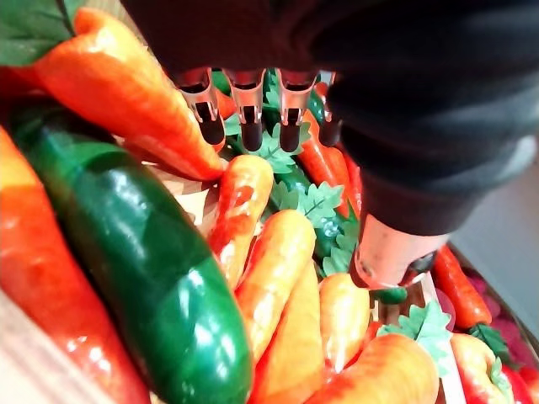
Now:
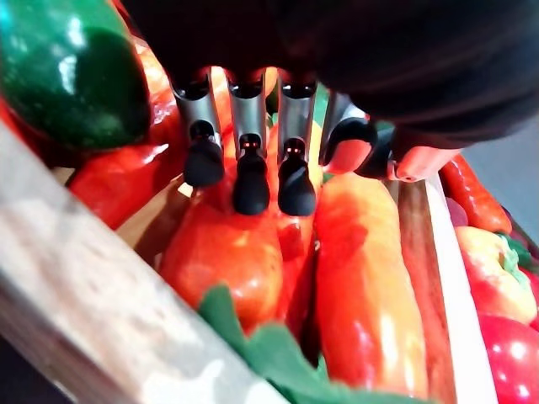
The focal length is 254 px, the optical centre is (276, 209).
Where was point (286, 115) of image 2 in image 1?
moved
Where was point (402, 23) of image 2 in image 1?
on the gripper
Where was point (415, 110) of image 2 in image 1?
on the gripper
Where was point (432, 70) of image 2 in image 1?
on the gripper
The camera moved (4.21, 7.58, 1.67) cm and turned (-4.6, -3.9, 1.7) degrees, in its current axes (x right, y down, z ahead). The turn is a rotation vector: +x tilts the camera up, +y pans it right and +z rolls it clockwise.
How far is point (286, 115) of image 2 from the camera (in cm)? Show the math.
Same point in image 1: it moved, so can't triangulate
Depth by eye ~ 9.9 cm
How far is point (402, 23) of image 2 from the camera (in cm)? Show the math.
Same point in image 1: it moves with the camera, so can't triangulate
Depth by eye ~ 4.5 cm
